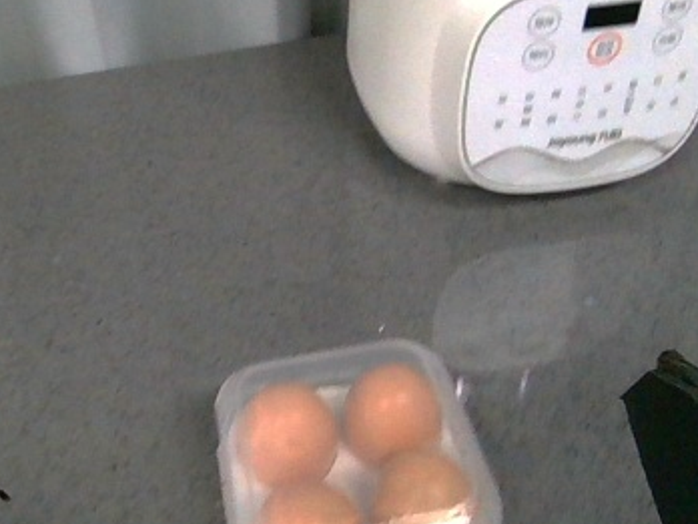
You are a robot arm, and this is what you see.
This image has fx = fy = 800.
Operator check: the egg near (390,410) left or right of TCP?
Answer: right
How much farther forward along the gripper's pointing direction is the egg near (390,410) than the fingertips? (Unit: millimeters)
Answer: 161
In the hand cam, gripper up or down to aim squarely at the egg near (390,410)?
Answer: down
